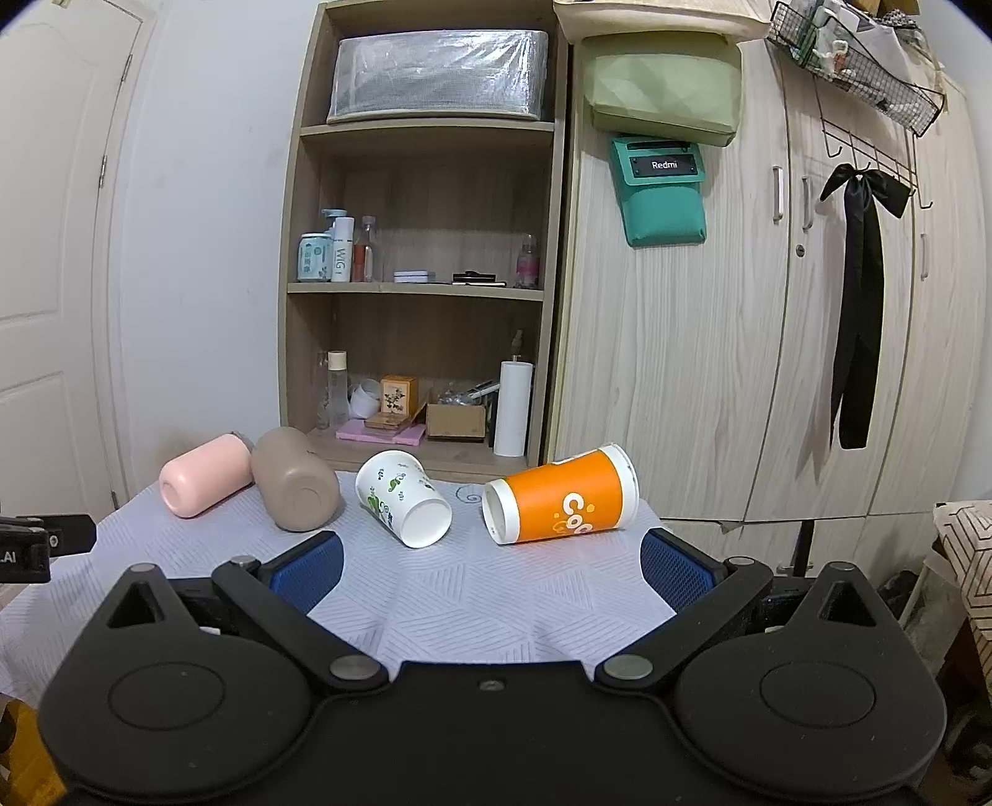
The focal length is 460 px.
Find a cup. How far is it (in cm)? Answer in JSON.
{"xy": [583, 493], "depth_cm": 41.5}
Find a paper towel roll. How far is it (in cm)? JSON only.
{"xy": [514, 376], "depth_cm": 83.5}
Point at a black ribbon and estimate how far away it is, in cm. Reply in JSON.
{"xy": [859, 331], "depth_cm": 54.5}
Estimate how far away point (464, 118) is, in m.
0.65
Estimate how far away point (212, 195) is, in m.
1.02
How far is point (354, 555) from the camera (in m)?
0.38
